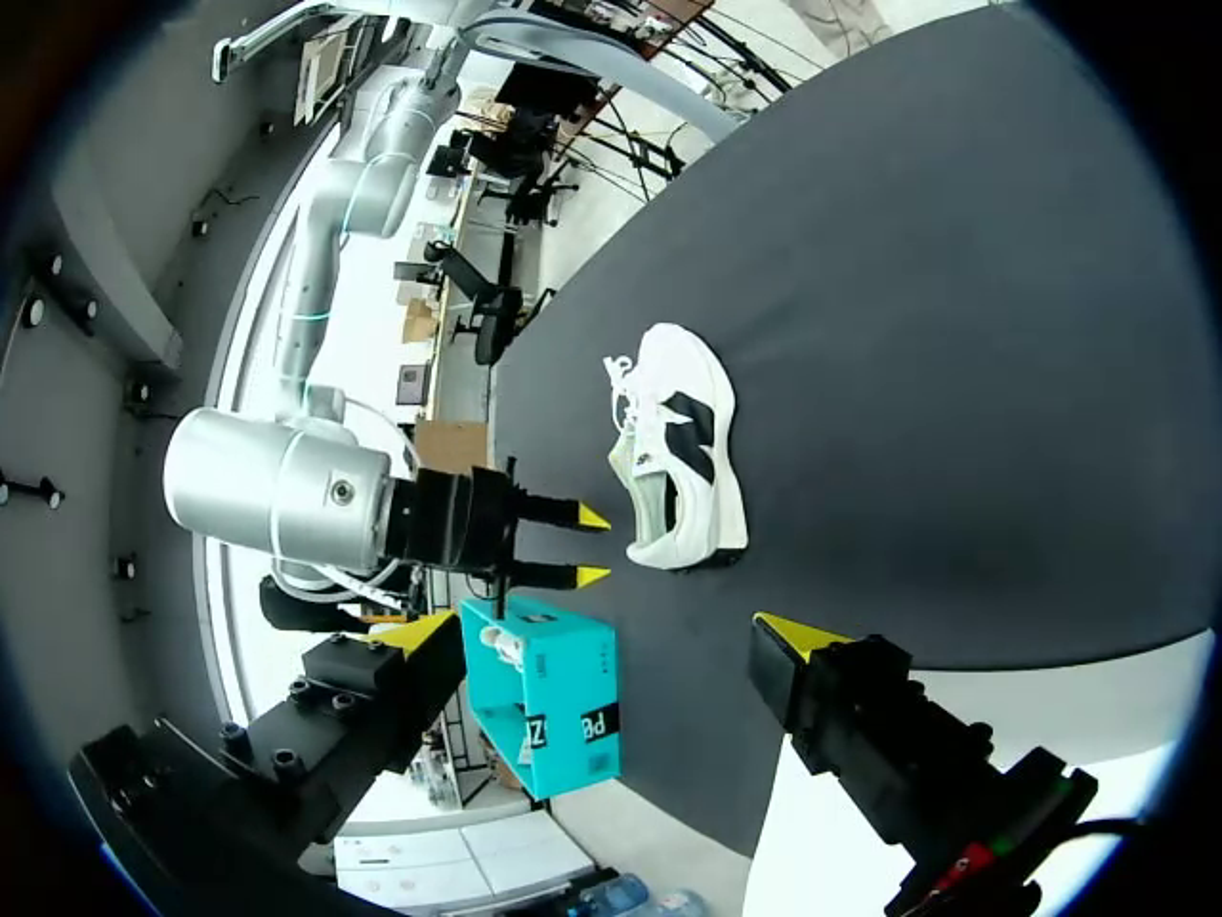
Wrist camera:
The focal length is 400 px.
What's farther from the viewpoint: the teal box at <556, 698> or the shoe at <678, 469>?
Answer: The teal box.
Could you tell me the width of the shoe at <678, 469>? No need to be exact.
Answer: Approximately 13 centimetres.
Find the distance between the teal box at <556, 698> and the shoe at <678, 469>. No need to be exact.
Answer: Approximately 38 centimetres.
